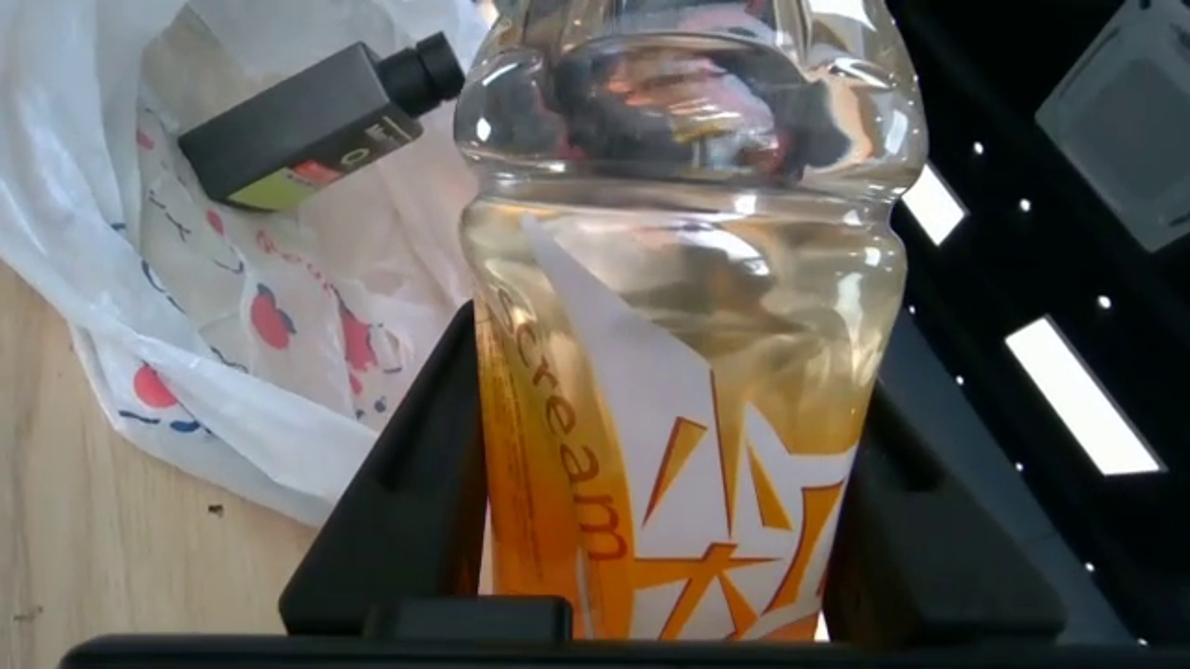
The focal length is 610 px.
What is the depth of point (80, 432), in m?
0.178
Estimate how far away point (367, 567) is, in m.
0.068
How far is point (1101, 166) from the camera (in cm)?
259.3
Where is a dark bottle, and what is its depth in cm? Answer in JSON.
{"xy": [318, 121], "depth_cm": 29.9}
